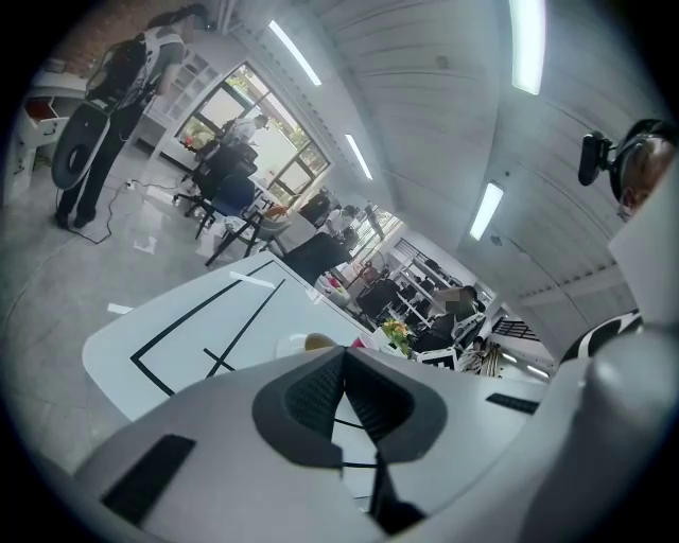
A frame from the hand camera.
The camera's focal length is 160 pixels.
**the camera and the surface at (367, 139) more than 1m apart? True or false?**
True

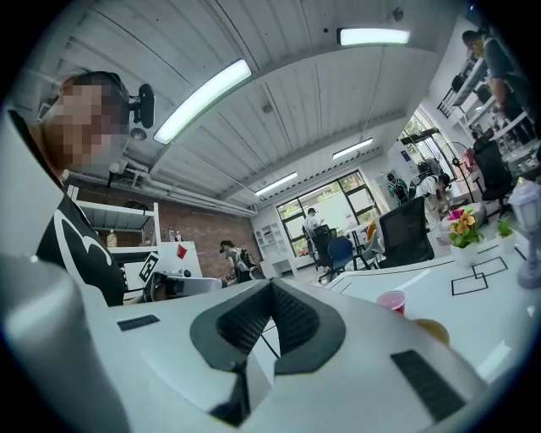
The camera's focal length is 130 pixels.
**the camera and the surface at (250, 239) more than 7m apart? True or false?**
False

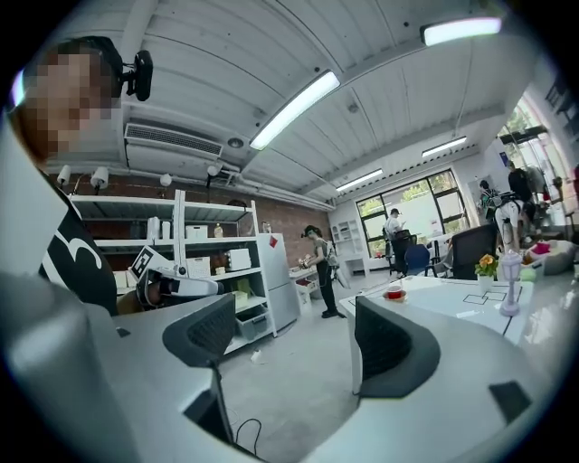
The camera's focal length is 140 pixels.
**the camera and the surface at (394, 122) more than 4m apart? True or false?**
False

